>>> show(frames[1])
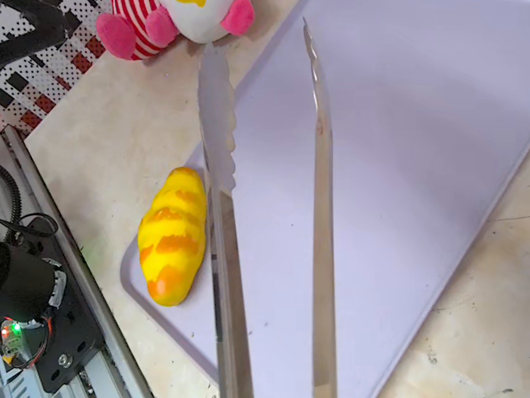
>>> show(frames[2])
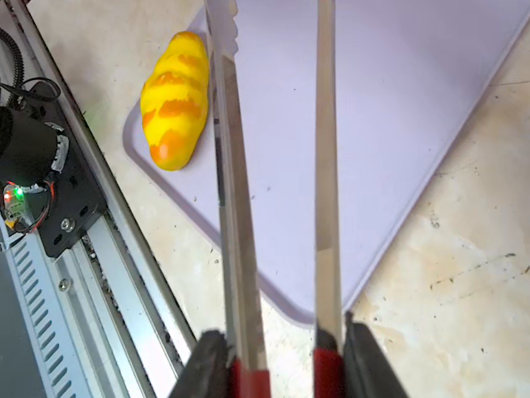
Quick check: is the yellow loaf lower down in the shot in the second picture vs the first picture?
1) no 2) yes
1) no
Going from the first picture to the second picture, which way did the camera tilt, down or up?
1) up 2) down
2) down
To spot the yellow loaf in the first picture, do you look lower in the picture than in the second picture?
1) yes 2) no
1) yes
